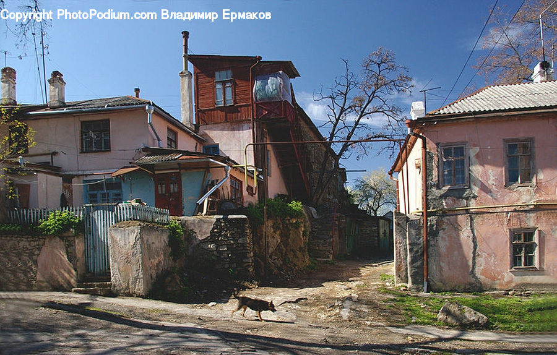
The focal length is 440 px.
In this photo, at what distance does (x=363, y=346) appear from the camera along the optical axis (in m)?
8.40

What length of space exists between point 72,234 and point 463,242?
11836 mm

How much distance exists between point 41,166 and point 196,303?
10219 mm

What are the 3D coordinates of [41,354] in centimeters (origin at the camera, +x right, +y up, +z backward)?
(-345, -258, -636)

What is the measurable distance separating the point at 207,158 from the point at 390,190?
135ft

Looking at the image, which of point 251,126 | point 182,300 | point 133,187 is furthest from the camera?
point 251,126

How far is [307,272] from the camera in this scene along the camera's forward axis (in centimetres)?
1903

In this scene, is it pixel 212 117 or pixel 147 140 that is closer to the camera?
pixel 147 140

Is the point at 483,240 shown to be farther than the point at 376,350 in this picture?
Yes

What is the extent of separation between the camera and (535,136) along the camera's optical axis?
46.0 feet

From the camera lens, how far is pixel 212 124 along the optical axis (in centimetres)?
2314

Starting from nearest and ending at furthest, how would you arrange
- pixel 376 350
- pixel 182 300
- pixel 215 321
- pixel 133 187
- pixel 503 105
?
pixel 376 350 < pixel 215 321 < pixel 182 300 < pixel 503 105 < pixel 133 187

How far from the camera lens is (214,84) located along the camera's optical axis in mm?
23234

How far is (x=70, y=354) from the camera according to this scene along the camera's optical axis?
6.52 metres

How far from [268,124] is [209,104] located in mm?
3329

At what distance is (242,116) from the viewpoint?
2256 centimetres

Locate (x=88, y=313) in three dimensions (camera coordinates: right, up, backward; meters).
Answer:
(-4.03, -2.87, -9.24)

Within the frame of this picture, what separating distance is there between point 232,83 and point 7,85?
34.4ft

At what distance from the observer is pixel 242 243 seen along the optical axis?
14.7 metres

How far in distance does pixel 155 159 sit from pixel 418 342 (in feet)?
39.2

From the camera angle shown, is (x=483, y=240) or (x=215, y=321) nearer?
(x=215, y=321)

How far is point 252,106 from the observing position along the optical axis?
22.3 m

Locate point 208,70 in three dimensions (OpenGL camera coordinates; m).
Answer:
(-3.76, 5.72, -23.39)
